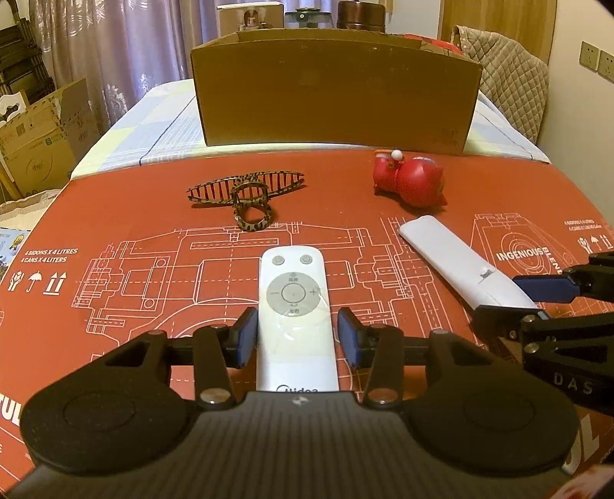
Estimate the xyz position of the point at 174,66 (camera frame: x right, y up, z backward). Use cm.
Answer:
(-66.0, 93.3, -119.5)

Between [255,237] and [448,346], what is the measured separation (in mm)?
166

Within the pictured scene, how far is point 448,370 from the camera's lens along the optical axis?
0.065 m

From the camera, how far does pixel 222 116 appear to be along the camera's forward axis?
0.300 meters

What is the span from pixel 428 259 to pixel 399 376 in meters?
0.144

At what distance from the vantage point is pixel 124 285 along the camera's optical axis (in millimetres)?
183

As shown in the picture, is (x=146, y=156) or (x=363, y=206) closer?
(x=363, y=206)

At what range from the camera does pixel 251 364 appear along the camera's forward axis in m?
0.143

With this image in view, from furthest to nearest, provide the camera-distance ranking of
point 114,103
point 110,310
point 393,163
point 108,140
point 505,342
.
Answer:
point 114,103 → point 108,140 → point 393,163 → point 110,310 → point 505,342

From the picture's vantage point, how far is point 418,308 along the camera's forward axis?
0.172 metres

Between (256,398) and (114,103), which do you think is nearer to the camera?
(256,398)

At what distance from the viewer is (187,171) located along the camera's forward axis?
0.958ft

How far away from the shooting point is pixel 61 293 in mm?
174

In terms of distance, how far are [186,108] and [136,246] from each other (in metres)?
0.342

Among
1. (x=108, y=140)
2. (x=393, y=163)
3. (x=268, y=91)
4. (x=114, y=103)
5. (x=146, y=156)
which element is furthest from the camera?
(x=114, y=103)

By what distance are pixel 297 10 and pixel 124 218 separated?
1.798 feet

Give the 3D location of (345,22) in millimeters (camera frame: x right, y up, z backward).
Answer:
(98, 477, -475)

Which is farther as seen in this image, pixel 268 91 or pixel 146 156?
pixel 146 156

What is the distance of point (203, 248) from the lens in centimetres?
21.1

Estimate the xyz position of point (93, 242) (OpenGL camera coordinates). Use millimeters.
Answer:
(-193, 1, -216)

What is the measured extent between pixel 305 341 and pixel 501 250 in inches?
7.54

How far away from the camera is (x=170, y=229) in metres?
0.227

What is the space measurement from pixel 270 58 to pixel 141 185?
7.62 inches
